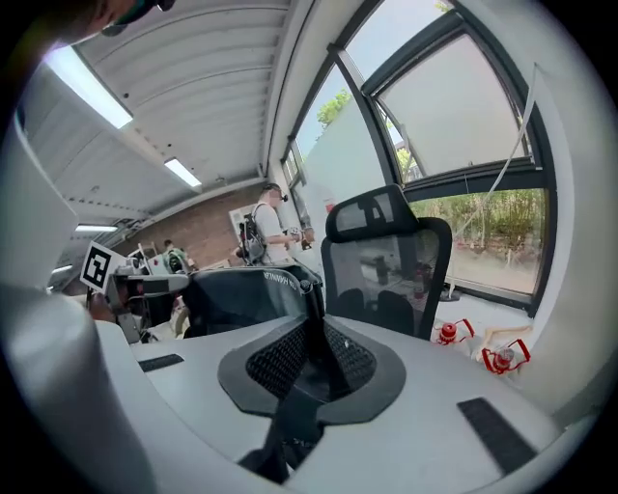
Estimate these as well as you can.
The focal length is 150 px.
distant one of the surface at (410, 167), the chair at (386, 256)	surface at (410, 167)
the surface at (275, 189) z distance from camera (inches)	53.9
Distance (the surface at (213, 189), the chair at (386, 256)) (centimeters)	431.2
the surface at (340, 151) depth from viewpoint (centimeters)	135.3
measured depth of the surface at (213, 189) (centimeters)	327.8
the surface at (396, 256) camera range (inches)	17.0
